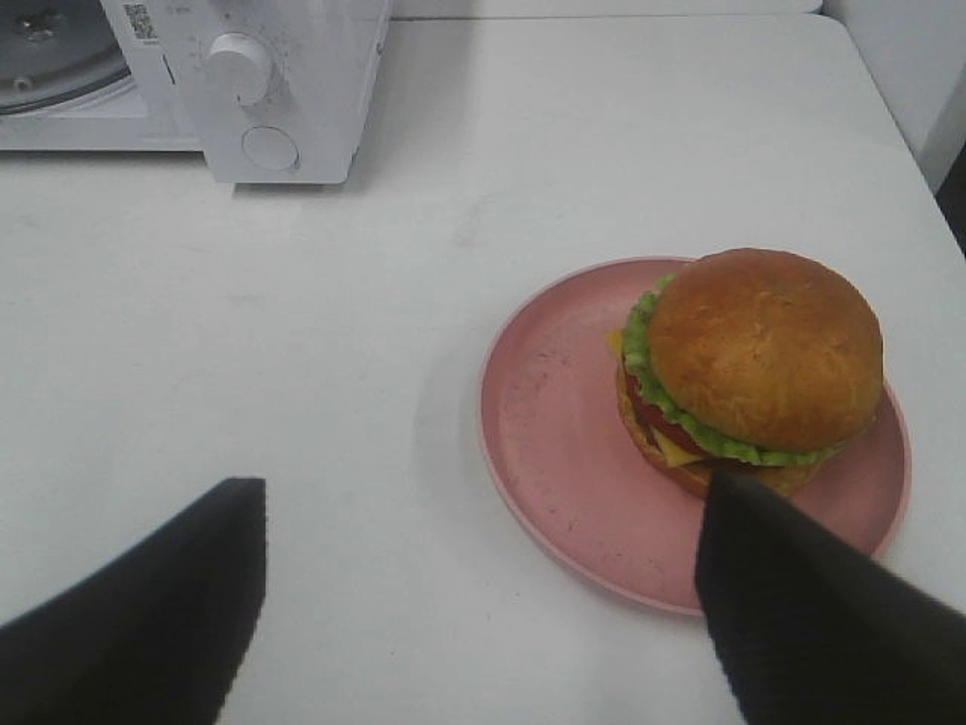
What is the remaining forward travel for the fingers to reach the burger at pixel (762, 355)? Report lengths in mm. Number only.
183
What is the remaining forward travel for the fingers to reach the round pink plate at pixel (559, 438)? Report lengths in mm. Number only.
245
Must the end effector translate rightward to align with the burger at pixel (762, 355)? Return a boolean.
true
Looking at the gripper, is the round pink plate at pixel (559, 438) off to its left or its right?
right
